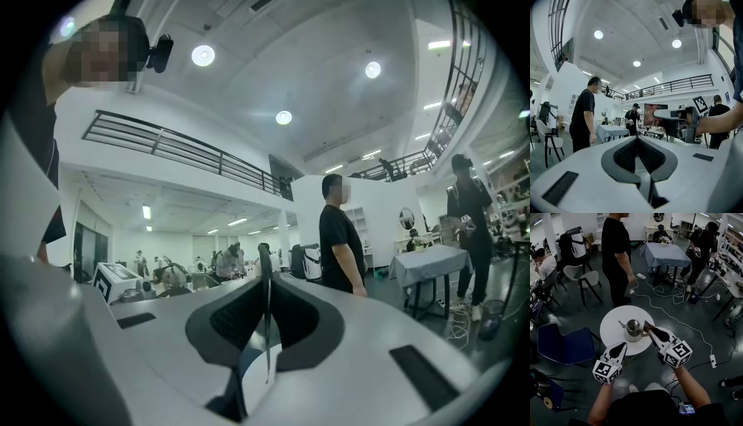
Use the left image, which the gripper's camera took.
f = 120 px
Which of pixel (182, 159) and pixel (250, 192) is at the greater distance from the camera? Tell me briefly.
It's pixel (250, 192).

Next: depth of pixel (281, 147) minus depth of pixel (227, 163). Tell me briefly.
Pixel (281, 147) is 2.71 meters farther back.

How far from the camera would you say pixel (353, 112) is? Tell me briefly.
It's roughly 4.28 meters from the lens.

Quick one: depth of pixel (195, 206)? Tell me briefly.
About 3.67 meters from the camera.

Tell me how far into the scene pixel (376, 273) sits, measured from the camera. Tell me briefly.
Looks like 2.72 meters.

